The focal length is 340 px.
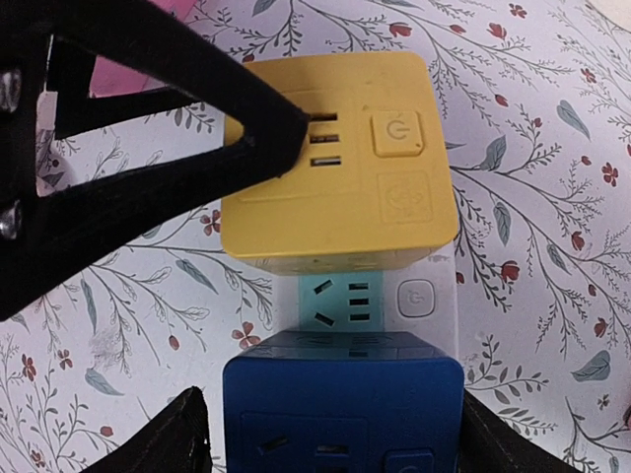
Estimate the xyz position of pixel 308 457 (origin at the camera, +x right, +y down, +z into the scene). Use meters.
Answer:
(-0.002, 0.054, 0.070)

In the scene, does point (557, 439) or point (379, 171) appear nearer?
point (379, 171)

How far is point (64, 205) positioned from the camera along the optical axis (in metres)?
0.051

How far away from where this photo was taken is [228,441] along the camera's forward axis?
7.2 centimetres

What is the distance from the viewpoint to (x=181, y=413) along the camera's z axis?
0.251 feet

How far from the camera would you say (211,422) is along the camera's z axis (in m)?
0.155

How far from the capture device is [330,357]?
77 mm

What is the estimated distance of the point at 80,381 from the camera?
16.3 centimetres

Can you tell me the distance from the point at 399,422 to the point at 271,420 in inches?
1.20

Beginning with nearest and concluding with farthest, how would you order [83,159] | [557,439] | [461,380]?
[461,380] < [557,439] < [83,159]

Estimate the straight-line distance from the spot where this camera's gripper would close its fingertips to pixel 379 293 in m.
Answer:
0.067

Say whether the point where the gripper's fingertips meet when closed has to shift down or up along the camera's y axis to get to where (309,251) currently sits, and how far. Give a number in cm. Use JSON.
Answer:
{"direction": "up", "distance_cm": 4.8}

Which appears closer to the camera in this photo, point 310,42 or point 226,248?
point 226,248

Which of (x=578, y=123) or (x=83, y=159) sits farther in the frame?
(x=83, y=159)

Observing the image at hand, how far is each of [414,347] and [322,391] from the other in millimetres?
33

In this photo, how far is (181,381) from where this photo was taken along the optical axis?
0.160 meters

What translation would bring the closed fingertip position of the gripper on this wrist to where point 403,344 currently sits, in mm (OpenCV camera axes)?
(26, -18, 6)

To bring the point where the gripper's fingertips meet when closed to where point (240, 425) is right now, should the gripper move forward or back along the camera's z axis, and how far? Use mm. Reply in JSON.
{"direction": "back", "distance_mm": 21}

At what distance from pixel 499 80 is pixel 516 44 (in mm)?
43

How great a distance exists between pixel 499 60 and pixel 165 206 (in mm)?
221

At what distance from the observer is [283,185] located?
82 millimetres

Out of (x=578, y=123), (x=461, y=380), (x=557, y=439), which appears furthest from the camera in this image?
(x=578, y=123)

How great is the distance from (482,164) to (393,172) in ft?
0.387

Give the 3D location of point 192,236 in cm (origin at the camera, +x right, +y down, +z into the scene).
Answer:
(-6.7, 0.1, 17.4)

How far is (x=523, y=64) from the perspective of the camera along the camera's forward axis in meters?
0.179

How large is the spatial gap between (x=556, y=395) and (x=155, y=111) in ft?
0.838

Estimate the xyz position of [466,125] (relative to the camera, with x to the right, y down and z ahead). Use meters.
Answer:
(0.086, -0.063, 0.173)
